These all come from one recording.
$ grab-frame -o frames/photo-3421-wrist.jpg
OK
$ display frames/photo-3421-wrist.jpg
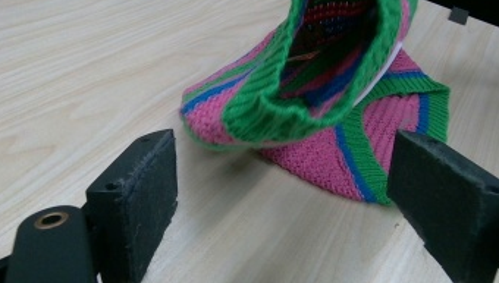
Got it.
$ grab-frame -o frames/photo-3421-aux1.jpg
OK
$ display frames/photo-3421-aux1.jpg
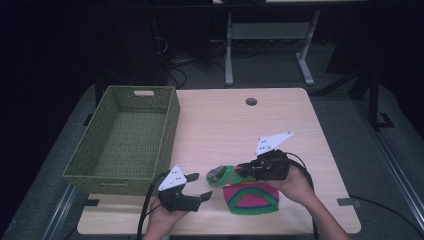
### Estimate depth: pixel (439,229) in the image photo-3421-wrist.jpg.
7.8 cm.

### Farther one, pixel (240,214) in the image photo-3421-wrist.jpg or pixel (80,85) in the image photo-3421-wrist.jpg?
Pixel (80,85) in the image photo-3421-wrist.jpg.

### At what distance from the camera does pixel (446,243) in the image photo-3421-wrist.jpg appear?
7.6 cm.

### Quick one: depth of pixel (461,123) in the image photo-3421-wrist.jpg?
24.5 cm.

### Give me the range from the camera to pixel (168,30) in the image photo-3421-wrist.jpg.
27.9 cm.

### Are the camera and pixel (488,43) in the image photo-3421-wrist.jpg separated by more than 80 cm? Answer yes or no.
No.

